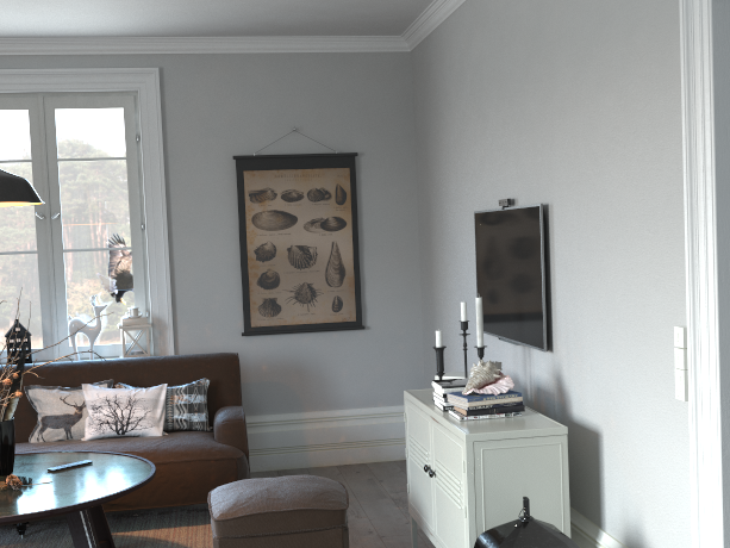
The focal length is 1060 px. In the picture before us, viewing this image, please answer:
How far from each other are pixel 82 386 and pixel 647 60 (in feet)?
12.1

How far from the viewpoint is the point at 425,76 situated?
6477 millimetres

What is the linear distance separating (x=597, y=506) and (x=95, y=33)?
4194 mm

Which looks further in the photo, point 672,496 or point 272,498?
point 272,498

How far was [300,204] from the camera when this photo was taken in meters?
6.74

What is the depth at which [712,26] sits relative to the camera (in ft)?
9.34

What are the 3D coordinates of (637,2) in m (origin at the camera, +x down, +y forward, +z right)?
(-0.86, 3.35, 0.87)

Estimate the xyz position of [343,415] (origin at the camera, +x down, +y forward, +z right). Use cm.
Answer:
(92, 684, -14)

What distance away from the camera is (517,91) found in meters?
4.65

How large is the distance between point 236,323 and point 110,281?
82cm

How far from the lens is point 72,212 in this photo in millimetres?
6613

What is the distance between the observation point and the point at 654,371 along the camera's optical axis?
3336 mm

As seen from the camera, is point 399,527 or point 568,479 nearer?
point 568,479

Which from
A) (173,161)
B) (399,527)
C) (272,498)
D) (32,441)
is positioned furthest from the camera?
(173,161)

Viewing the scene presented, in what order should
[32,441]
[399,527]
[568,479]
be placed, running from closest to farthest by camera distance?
1. [568,479]
2. [399,527]
3. [32,441]

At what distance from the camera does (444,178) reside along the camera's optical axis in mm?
6095

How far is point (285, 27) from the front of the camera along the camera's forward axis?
6405 mm

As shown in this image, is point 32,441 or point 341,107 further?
point 341,107

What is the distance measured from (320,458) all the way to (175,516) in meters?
1.34

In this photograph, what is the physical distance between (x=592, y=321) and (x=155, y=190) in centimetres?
356

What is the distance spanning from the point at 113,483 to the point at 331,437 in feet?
8.35

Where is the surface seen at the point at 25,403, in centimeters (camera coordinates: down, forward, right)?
(72, 593, -189)

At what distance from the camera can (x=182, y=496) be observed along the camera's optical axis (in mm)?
5379
